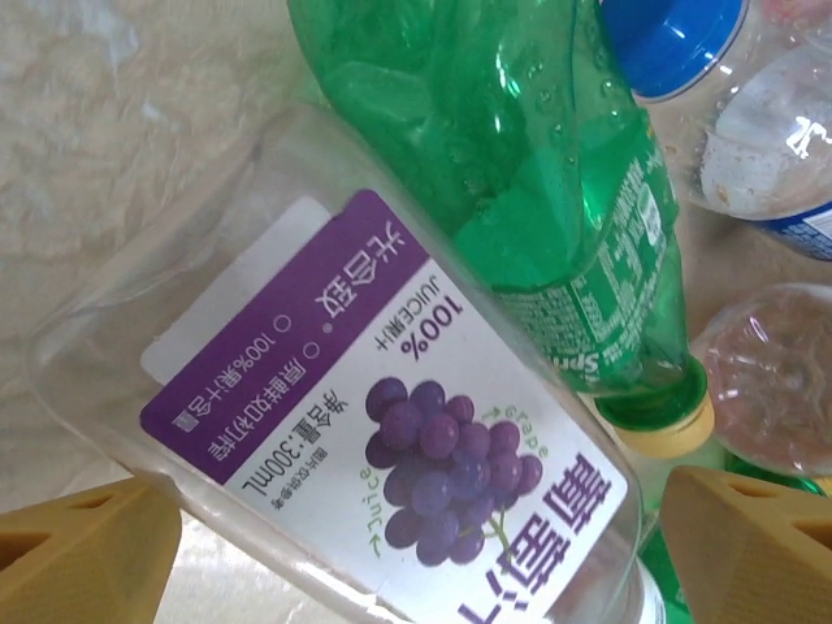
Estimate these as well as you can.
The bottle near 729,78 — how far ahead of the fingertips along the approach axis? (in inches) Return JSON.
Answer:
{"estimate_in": 3.5}
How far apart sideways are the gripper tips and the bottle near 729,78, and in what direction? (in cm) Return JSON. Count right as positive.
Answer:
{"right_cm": 8.9}
